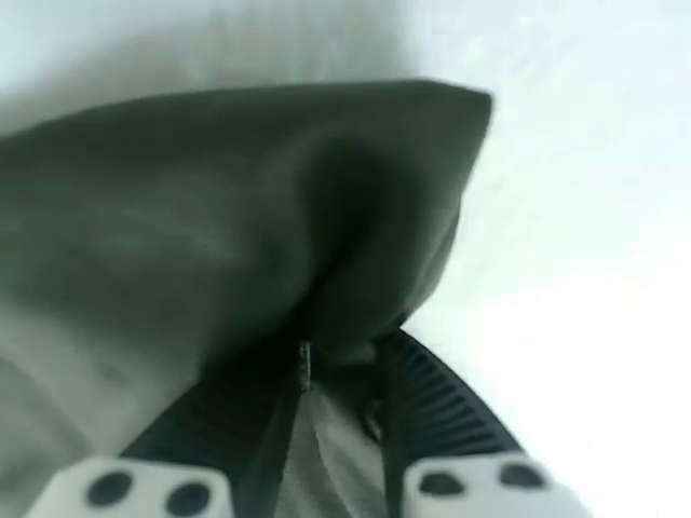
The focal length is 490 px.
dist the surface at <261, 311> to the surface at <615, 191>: 9.2 cm
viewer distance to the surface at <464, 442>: 8.6 cm
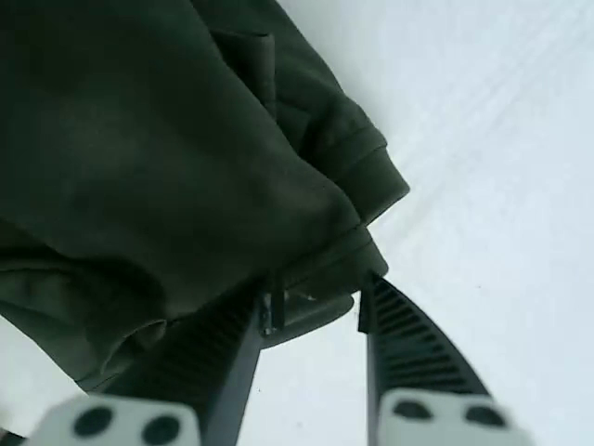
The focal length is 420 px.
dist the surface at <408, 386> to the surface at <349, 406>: 14.3 cm
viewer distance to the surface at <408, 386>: 8.2 cm
